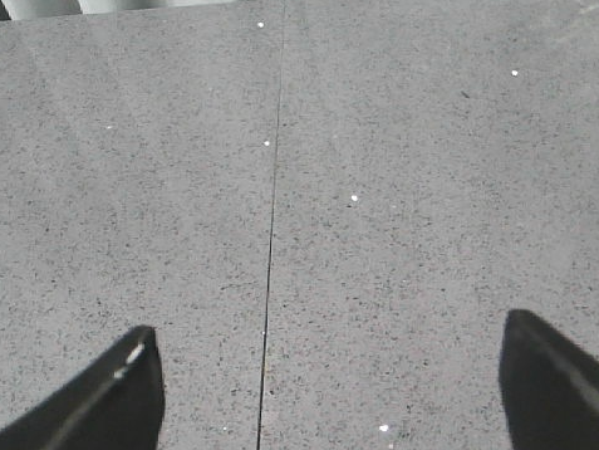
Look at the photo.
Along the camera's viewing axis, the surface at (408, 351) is 391 millimetres out.
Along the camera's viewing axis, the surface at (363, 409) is 371 millimetres out.
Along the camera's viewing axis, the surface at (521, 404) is 104 millimetres out.
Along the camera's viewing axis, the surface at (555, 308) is 397 millimetres out.
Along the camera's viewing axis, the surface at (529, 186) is 464 millimetres out.
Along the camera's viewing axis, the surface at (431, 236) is 445 millimetres out.
